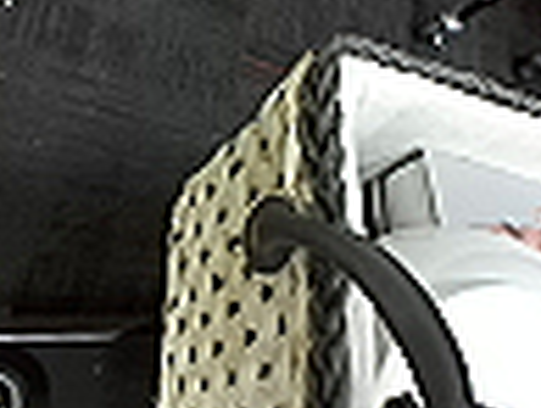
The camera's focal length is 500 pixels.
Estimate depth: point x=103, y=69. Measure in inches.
32.3 in.
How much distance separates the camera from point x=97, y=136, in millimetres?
797 mm.
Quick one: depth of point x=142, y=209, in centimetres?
80.6 cm.
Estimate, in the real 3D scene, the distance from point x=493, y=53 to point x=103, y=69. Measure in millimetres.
1001 mm.
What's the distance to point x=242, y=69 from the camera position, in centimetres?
93.3 cm.
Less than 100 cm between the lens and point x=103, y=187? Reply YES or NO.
YES.
